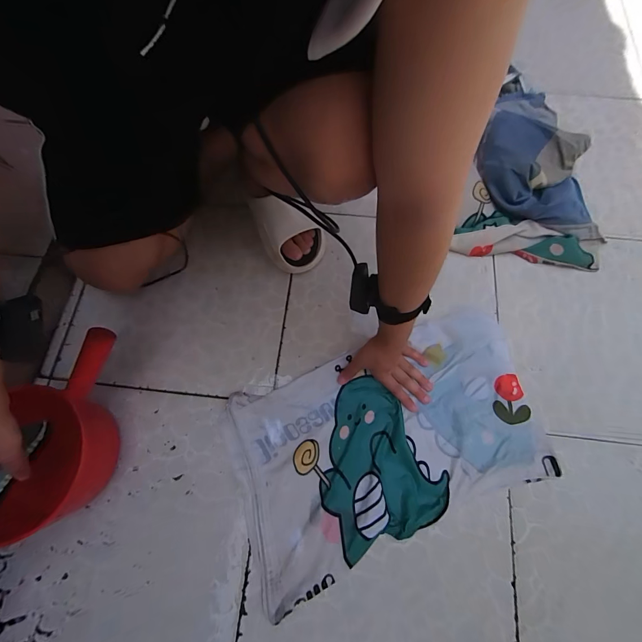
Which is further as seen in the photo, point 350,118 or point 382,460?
point 382,460

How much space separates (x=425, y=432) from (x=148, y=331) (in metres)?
0.535

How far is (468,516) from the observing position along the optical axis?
1.691 feet

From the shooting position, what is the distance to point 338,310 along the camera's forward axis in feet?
2.051

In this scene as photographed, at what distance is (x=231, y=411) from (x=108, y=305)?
328 millimetres

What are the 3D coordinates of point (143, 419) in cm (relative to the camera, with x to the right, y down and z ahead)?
(-30.8, 17.1, 56.8)

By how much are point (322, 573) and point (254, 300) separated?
46.0cm

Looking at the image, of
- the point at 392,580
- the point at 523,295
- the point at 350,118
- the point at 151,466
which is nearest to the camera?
the point at 350,118

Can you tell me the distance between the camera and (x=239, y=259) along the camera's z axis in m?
0.662

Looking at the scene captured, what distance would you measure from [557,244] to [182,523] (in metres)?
0.835

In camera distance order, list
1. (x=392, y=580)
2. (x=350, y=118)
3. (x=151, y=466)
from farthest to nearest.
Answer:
(x=151, y=466) → (x=392, y=580) → (x=350, y=118)

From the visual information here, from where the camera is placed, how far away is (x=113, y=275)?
0.526m

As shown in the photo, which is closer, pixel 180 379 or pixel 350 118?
pixel 350 118

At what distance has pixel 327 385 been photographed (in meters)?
0.581

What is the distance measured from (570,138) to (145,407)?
981 mm

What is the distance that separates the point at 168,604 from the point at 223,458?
21.0 cm

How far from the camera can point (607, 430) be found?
542mm

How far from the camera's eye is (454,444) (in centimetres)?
54.7

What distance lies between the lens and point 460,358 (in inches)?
23.07

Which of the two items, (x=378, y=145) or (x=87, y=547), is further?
(x=87, y=547)

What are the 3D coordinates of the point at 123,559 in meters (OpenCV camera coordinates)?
(-0.304, 0.367, 0.509)

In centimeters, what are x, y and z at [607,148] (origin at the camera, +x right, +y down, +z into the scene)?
(66.5, -40.2, 76.0)

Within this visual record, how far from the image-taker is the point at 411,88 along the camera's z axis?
0.250 m
